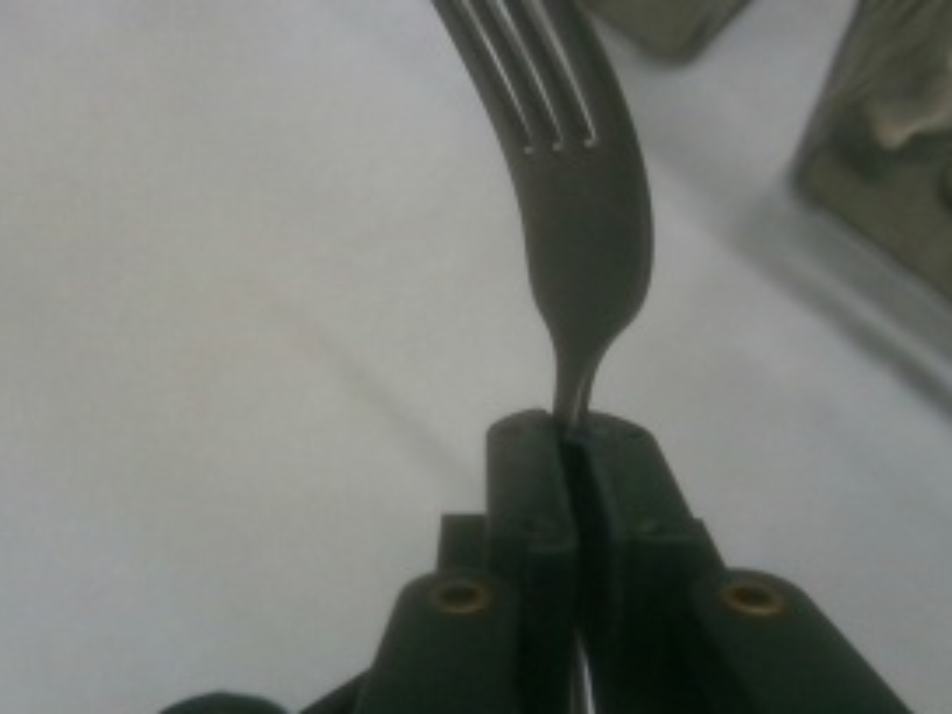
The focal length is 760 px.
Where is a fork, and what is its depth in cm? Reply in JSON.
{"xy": [526, 40], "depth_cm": 8.9}
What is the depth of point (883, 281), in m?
0.191
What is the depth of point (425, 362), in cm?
20.0
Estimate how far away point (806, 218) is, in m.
0.198
